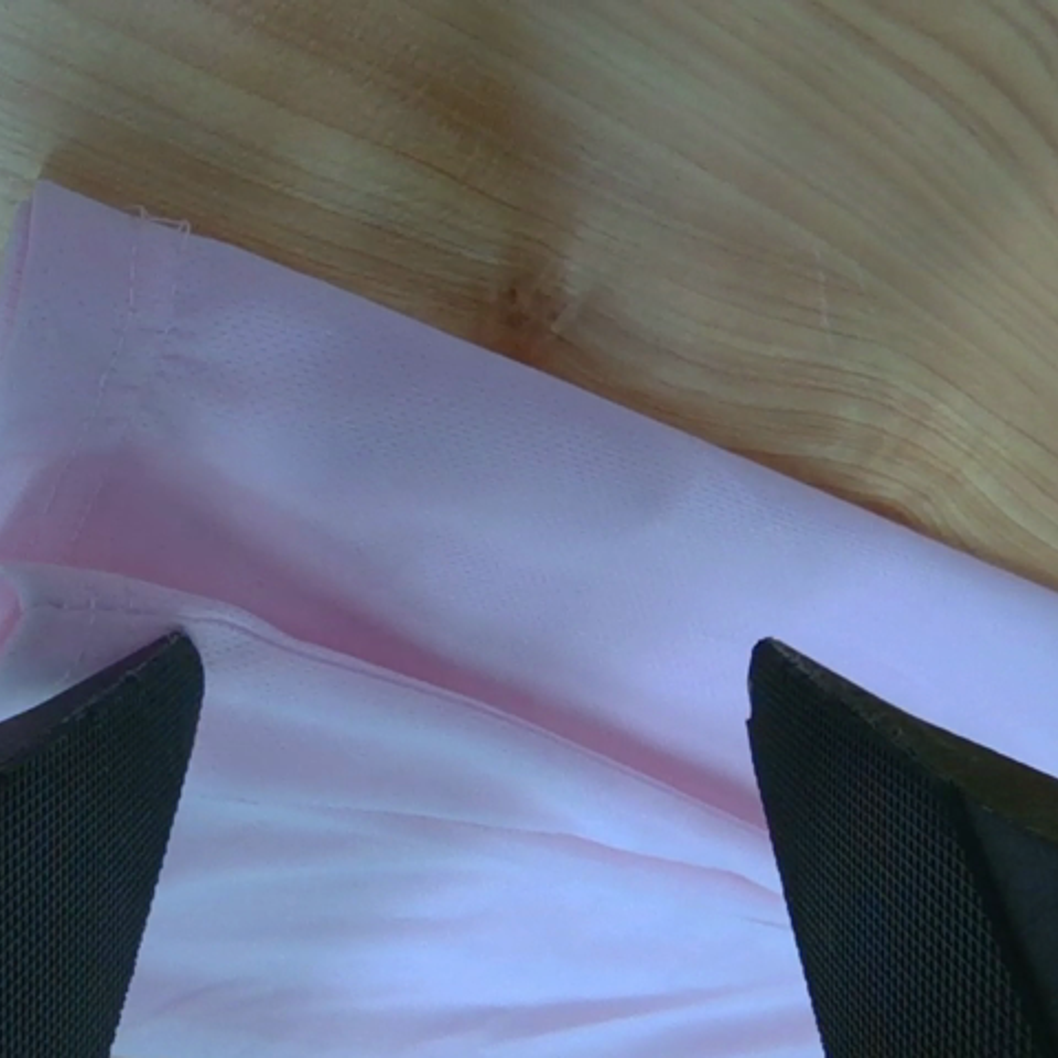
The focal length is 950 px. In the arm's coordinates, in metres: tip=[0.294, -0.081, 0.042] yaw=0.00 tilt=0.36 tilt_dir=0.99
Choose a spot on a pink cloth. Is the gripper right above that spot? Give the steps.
Pink cloth: at (472, 571)
Where the gripper would land: (440, 554)
Gap right in the image ≈ 0.006 m
Gap up in the image ≈ -0.005 m
Image right, in the arm's axes = (cos(yaw), sin(yaw)) = (cos(0.00), sin(0.00)) = (1.000, 0.000)
Image up, in the arm's axes = (-sin(yaw), cos(yaw)) = (0.000, 1.000)
Move = gap right × image right + gap up × image up = 0.006 × (1.000, 0.000) + (-0.005) × (0.000, 1.000) = (0.006, -0.005) m
Target = tip + move = (0.294, -0.081) + (0.006, -0.005) = (0.300, -0.086) m
Length of the move = √(0.006² + (-0.005)²) = 0.008 m
Lined up (within 0.02 m)? 0.008 < 0.02, so yes
